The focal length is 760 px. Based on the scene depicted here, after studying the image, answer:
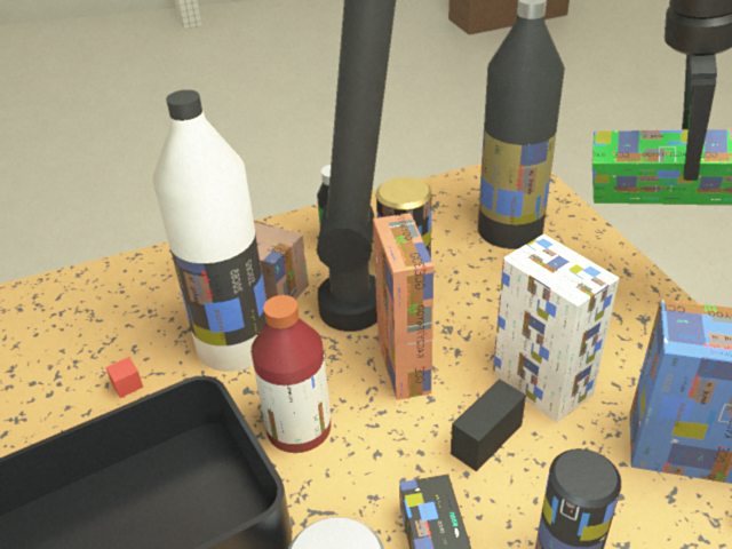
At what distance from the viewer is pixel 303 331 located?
69.4cm

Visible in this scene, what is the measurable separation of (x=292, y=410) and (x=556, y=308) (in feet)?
0.862

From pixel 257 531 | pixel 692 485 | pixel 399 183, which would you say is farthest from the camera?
pixel 399 183

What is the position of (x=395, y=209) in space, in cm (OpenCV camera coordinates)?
(3.4, -7.4, 87.8)

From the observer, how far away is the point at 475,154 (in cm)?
242.8

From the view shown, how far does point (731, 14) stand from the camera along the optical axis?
640mm

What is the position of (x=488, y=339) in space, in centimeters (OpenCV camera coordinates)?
(14.0, 7.4, 87.3)

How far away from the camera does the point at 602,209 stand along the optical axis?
216.9 centimetres

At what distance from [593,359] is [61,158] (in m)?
2.204

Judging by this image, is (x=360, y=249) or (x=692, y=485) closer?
(x=692, y=485)

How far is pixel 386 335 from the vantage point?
80.4 centimetres

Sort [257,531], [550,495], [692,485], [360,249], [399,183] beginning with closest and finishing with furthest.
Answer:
[550,495], [257,531], [692,485], [360,249], [399,183]

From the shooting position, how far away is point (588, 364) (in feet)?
2.468

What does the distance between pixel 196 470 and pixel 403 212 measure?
14.19 inches

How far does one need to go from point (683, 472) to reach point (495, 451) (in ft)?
0.572

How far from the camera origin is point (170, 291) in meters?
0.963

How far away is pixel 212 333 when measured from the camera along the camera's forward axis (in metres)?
0.815

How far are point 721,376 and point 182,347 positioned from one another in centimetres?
56.5

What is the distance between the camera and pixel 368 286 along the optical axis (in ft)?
2.913

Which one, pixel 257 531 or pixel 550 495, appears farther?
pixel 257 531

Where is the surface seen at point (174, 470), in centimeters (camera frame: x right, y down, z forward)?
(-18.7, 19.2, 74.7)

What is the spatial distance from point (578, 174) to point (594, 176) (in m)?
1.605
